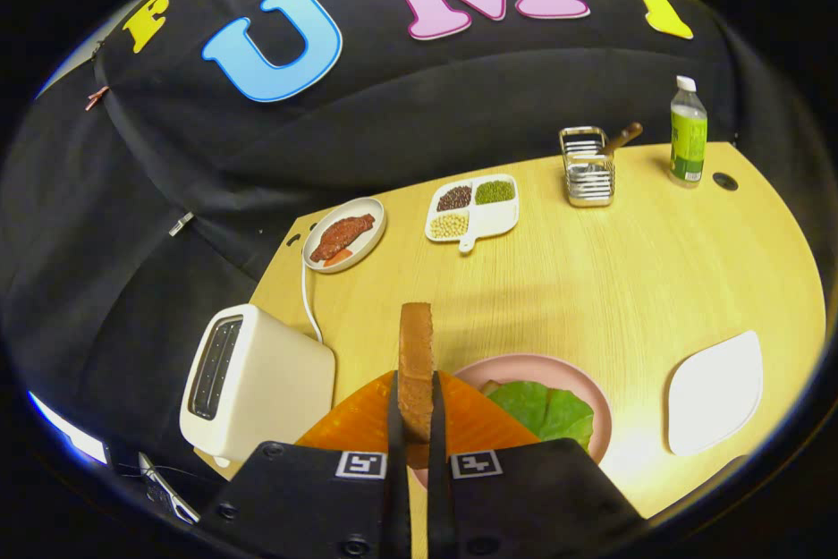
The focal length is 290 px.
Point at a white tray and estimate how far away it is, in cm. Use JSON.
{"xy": [494, 218], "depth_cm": 43.9}
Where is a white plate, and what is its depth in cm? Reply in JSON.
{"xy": [362, 205], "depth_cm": 63.3}
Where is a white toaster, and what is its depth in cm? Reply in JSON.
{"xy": [258, 381], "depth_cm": 24.0}
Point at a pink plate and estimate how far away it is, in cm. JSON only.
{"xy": [505, 368], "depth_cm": 27.1}
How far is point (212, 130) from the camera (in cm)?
58.6
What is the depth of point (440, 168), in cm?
64.5
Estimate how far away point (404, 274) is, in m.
0.462
